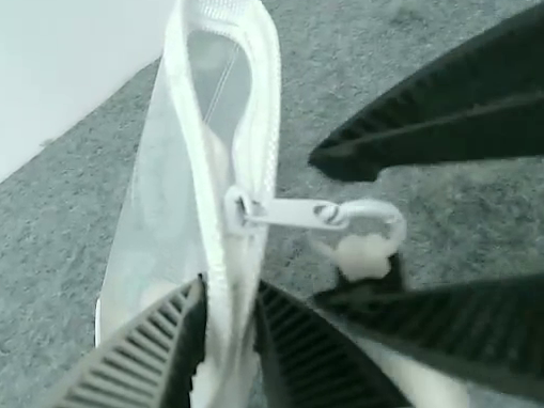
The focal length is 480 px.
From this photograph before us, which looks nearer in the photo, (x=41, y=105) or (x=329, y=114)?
(x=329, y=114)

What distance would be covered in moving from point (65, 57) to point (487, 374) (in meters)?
0.425

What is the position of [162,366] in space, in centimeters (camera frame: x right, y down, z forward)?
(-2.1, 3.1, 9.2)

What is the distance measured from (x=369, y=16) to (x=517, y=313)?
32.7cm

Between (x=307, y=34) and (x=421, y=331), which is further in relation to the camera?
(x=307, y=34)

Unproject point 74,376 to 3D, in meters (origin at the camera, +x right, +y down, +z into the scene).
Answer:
(-0.037, 0.033, 0.090)

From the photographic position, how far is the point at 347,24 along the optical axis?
36.8 cm

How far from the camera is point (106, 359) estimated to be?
0.312 feet

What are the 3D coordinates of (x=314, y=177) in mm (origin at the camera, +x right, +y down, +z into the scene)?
(26, -16, 291)

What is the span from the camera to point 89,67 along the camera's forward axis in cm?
43.2

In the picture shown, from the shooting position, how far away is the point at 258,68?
0.471 ft

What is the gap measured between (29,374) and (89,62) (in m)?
0.273

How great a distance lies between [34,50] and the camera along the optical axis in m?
0.396

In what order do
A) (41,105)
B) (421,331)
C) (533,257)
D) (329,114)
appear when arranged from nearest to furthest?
(421,331)
(533,257)
(329,114)
(41,105)

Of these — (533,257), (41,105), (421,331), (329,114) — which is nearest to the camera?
(421,331)

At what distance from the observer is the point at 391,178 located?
27.6cm

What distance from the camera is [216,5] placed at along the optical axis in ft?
0.485

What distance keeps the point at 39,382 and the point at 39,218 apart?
5.02 inches

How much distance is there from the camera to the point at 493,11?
0.330 metres

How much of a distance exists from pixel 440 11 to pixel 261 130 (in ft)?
0.879

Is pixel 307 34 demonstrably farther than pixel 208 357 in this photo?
Yes

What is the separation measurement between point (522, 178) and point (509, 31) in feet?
0.603

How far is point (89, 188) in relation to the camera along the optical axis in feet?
1.159
